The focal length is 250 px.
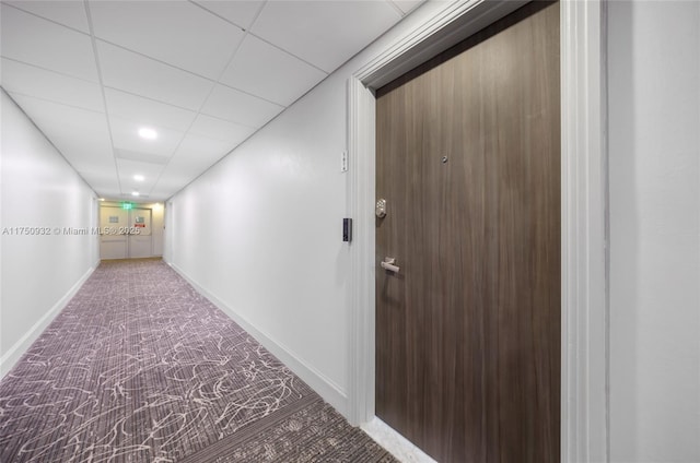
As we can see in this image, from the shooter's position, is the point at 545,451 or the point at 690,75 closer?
the point at 690,75

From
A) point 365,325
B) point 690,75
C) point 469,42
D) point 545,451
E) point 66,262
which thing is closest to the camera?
point 690,75

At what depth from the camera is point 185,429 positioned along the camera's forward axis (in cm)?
150

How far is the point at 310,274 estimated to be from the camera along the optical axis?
2.03m

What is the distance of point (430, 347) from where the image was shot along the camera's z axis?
1.32m

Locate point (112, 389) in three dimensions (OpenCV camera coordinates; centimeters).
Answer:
(-179, 119, 187)

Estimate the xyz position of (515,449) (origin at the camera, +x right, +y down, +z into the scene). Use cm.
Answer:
(69, 91, 103)

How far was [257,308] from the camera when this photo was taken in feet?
9.18

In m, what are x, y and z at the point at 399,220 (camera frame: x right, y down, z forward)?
(0.30, -0.07, 1.47)

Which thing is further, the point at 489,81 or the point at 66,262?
the point at 66,262

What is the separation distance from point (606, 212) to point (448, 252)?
58 centimetres

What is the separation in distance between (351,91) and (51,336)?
413cm

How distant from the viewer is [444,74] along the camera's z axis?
128cm

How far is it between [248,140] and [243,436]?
115 inches

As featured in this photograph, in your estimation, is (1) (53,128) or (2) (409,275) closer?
(2) (409,275)

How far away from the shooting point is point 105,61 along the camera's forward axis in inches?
66.7

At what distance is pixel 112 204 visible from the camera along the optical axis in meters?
9.82

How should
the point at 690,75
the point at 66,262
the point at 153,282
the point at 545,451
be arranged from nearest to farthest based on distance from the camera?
the point at 690,75, the point at 545,451, the point at 66,262, the point at 153,282

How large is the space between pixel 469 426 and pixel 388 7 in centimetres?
213

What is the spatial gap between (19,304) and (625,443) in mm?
4299

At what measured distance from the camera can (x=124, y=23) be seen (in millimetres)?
1383

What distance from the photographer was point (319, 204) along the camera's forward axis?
1920 millimetres

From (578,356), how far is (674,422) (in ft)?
0.79
